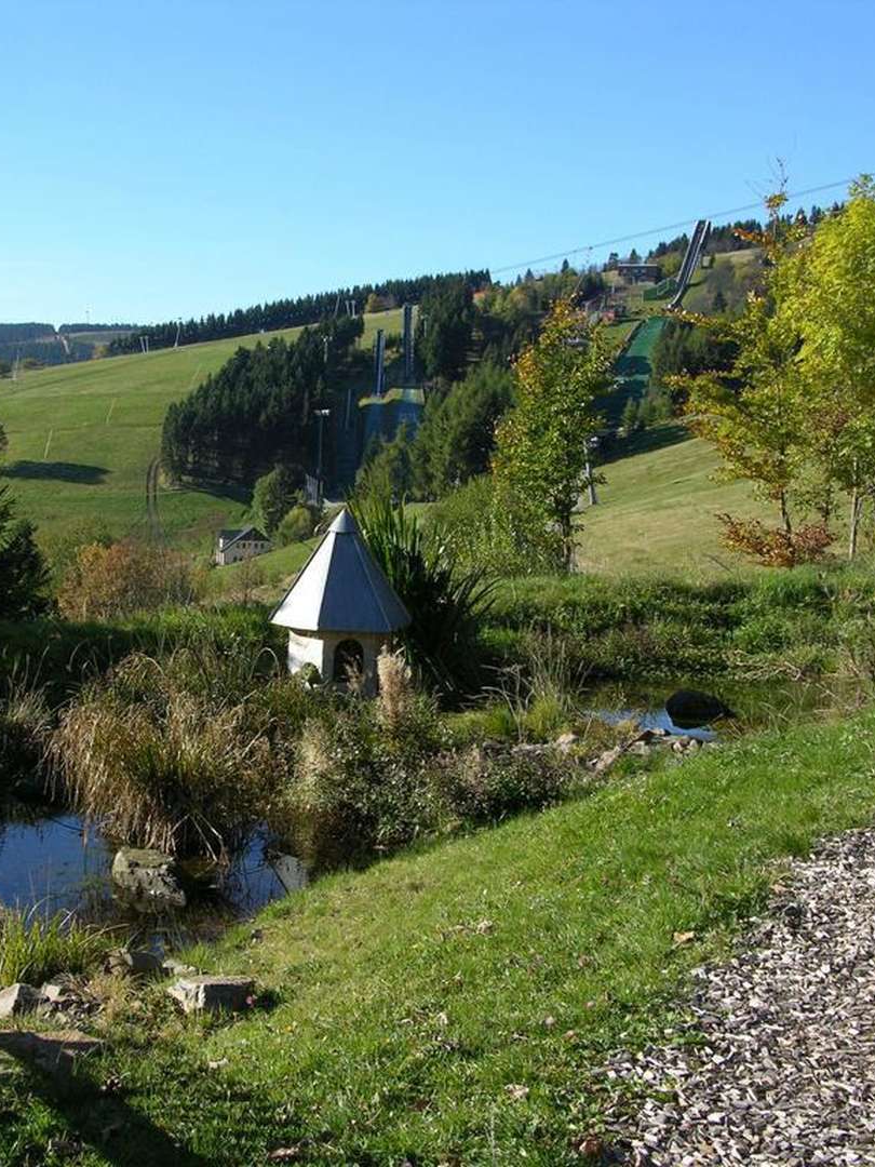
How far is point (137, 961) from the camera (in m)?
7.127
